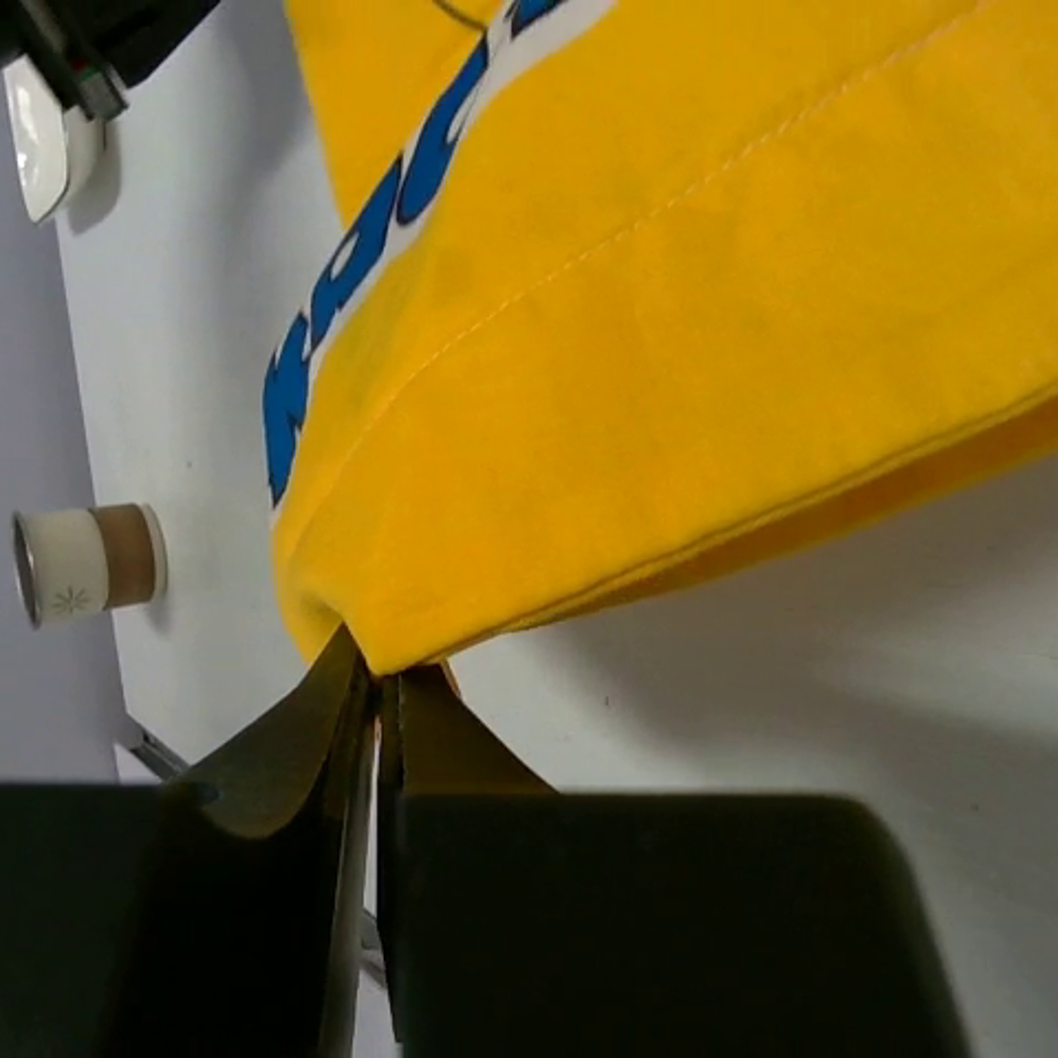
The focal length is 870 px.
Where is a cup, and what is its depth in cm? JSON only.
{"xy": [87, 560], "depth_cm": 54.5}
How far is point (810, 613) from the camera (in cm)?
18.2
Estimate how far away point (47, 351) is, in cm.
73.9
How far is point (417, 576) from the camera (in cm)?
12.0
